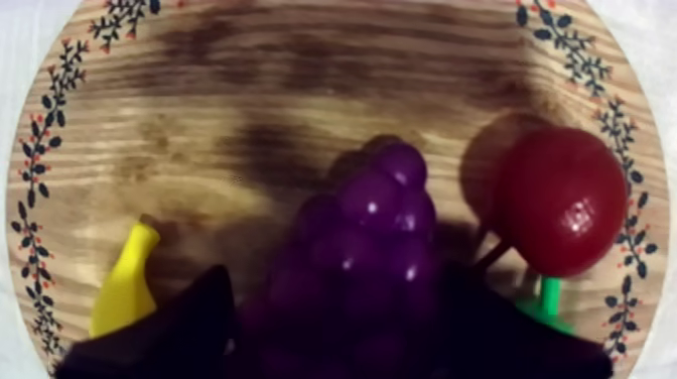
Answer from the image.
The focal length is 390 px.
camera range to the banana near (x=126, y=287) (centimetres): 12.1
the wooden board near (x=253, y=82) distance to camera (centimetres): 12.8
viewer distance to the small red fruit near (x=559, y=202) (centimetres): 10.0
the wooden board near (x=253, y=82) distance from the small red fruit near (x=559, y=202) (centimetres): 10.4
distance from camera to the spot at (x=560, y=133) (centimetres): 10.7
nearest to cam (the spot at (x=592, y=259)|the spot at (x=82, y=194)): spot at (x=592, y=259)
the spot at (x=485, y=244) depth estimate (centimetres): 13.6
